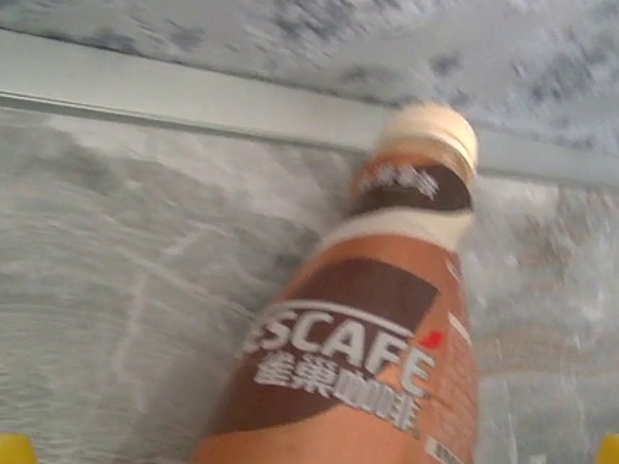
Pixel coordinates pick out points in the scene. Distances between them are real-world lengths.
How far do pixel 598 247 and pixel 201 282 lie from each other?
0.182 meters

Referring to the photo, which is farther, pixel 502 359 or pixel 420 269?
pixel 502 359

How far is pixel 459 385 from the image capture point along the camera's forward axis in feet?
0.422

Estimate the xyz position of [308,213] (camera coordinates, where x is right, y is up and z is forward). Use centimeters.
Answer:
(0.0, 0.6, 17.9)

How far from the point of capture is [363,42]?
7.46 inches

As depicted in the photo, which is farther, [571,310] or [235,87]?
[571,310]

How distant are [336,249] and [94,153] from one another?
0.069 metres

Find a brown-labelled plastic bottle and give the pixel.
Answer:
(343, 456)

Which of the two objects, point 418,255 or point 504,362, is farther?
point 504,362

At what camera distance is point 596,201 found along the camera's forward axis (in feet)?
0.845

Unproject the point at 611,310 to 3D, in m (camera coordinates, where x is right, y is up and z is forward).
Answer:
(0.129, -0.033, 0.241)

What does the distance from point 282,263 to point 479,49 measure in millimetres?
104

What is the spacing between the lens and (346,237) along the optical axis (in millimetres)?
149

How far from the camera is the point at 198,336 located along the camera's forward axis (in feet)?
0.496

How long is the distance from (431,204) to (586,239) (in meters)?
0.126

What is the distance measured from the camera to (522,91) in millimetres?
231

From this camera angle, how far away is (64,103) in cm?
15.4

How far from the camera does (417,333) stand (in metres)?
0.127
